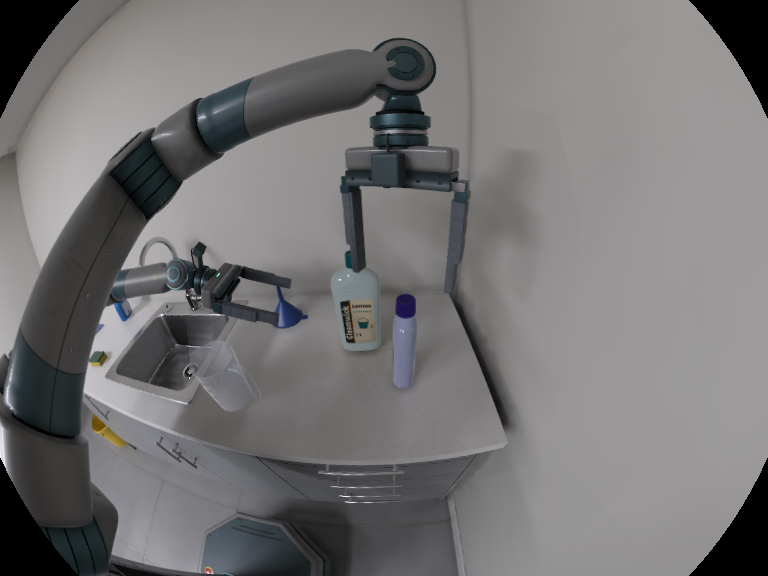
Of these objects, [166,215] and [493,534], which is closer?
[493,534]

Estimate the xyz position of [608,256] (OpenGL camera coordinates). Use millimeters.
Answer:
(301, 42, -243)

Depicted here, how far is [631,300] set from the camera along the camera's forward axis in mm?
204

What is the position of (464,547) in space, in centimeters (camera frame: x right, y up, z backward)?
(34.5, -111.2, -63.1)

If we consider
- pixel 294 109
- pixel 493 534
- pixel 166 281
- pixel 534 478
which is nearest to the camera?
pixel 294 109

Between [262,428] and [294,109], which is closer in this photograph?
[294,109]

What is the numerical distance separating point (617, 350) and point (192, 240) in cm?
123.7

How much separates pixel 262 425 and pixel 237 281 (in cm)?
34.6

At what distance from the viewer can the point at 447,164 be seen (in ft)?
0.746

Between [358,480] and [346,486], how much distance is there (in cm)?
8.4

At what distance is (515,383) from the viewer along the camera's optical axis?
0.508m

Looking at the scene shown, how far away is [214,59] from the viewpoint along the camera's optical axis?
0.450m

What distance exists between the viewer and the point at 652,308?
17.0cm

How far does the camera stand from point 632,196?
18.4cm

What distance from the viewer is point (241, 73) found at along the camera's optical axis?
50.2cm

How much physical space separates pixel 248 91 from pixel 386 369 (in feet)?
2.062

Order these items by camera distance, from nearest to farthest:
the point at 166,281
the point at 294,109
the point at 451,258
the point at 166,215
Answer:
the point at 294,109 < the point at 451,258 < the point at 166,281 < the point at 166,215

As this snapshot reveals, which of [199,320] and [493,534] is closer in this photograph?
[493,534]

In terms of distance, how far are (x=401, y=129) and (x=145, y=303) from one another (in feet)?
4.797

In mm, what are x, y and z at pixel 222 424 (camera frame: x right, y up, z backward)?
(-389, -329, -460)

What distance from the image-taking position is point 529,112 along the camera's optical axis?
35.4cm

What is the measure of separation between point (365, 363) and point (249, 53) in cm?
102.6

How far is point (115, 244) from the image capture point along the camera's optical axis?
14.6 cm
